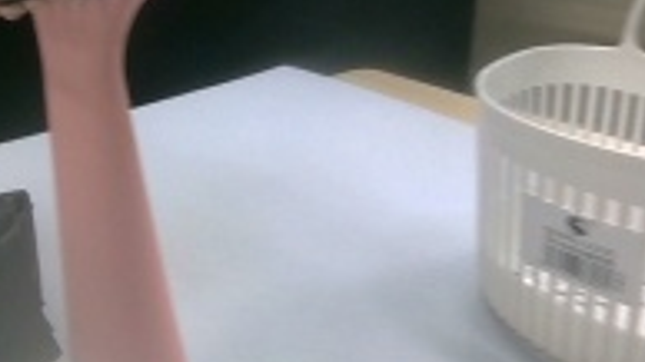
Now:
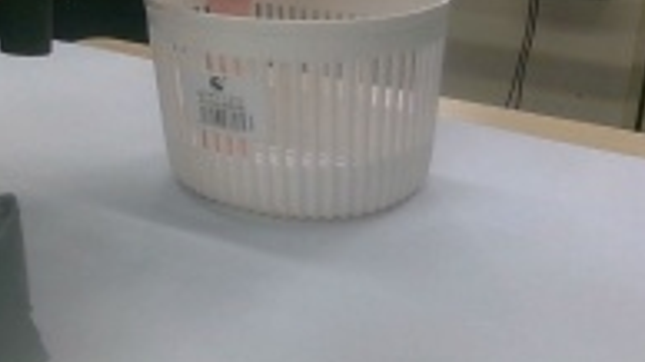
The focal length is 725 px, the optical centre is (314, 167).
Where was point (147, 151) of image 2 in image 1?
[445, 250]
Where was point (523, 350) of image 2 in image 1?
out of view
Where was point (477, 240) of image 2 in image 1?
out of view
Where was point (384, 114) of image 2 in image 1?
out of view
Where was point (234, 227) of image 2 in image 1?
out of view
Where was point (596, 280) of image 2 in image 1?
out of view
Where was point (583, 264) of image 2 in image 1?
out of view
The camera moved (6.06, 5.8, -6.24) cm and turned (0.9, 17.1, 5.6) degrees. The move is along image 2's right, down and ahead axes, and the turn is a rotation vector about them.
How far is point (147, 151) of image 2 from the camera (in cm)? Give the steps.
Match in image 1: (445, 250)
Lens distortion: small
Corrected for the turn = (445, 250) rotated by (-0.9, -17.1, -5.6) degrees = (235, 258)
Shift in y = 258 - 151 = 107 px
Pixels from centre = 258 - 167 = 91 px
Depth = (focal length · move down - pixels from centre · move ahead) / shift = (725 · 5.8 - 91 · (-6.24)) / 107 = (4205 - (-567.84)) / 107 = 4772.84 / 107 = 44.6 cm
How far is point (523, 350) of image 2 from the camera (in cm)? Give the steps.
Match in image 1: out of view, so can't triangulate
Estimated depth ≈ 26.4 cm
